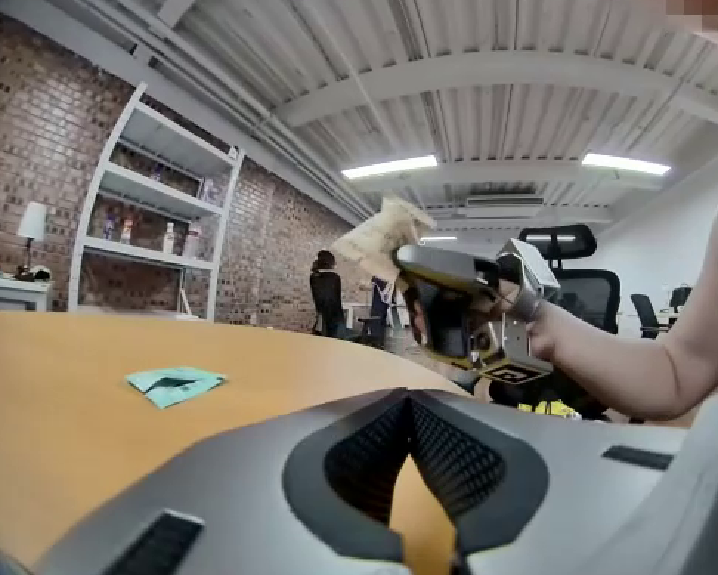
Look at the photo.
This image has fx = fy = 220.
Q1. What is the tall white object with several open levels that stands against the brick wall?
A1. It is a shelving unit.

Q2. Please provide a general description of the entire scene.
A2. The photograph shows an indoor workspace with a brick wall, a white ceiling with exposed beams, and office chairs in the background. In the foreground, a gripper extends over a table, while a person's arm at the right is beside a second gripper-like device that holds a pale, crumpled item. Other people are visible farther back in the room.

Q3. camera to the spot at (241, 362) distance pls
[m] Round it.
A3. 0.4 m.

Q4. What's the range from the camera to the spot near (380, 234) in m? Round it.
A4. 0.2 m.

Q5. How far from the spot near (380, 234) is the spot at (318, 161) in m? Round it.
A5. 2.9 m.

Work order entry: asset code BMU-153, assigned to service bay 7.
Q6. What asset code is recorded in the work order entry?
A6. The recorded asset code is BMU-153.

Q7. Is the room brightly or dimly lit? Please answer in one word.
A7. Brightly

